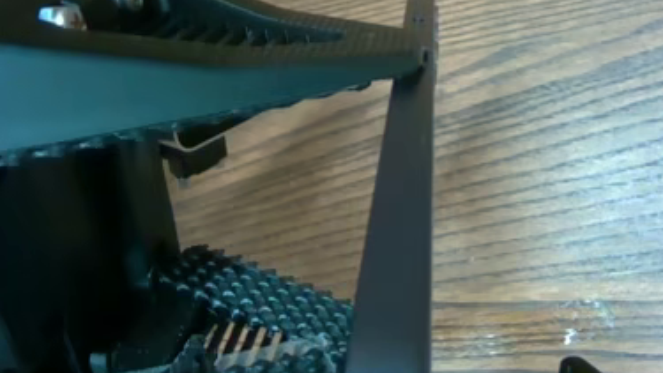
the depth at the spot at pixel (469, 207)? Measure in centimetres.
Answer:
27.7 cm.
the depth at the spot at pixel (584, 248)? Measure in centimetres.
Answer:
25.1 cm.
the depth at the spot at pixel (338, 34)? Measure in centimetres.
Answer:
11.2 cm.
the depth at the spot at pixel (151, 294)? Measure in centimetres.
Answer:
16.6 cm.
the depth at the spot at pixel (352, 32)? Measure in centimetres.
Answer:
11.3 cm.
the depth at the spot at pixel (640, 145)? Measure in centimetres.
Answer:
24.9 cm.
